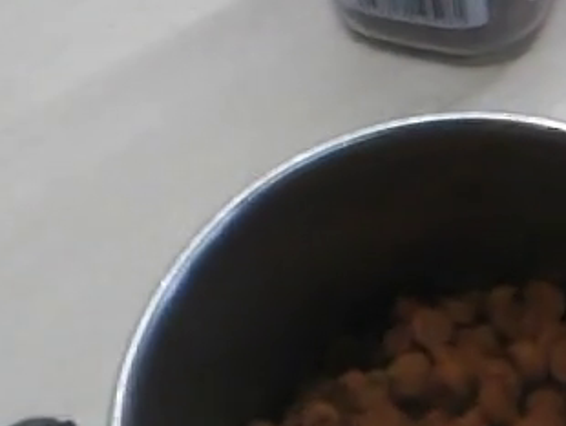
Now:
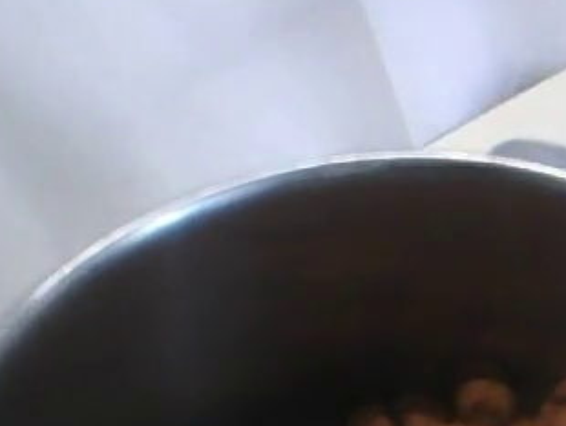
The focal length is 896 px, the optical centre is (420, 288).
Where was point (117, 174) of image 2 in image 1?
out of view
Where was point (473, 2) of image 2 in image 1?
out of view
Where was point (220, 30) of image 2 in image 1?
out of view
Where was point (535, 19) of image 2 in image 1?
out of view
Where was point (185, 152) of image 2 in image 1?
out of view
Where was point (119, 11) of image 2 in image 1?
out of view
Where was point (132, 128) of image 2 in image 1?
out of view
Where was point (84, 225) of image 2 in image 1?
out of view
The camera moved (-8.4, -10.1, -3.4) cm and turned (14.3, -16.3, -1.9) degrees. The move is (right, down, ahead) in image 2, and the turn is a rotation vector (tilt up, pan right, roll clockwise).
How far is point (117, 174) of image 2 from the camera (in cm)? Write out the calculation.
In image 1: out of view, so can't triangulate
Depth by eye ~ 44.1 cm
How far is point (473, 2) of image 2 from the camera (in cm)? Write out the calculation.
In image 1: out of view, so can't triangulate
Depth by eye ~ 48.0 cm
